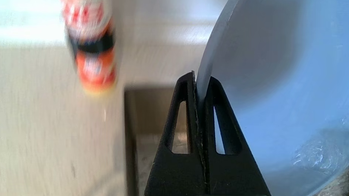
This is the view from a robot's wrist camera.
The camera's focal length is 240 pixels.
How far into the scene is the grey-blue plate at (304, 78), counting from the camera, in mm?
Estimated at 173 mm.
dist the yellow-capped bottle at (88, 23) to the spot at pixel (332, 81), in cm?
Straight line: 24 cm.
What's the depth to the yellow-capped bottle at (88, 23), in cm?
Looks like 26 cm.
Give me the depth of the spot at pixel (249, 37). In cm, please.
The spot at pixel (249, 37) sits about 14 cm away.
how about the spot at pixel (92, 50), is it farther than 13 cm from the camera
Yes.
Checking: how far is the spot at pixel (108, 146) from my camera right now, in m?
Estimated at 0.33 m.
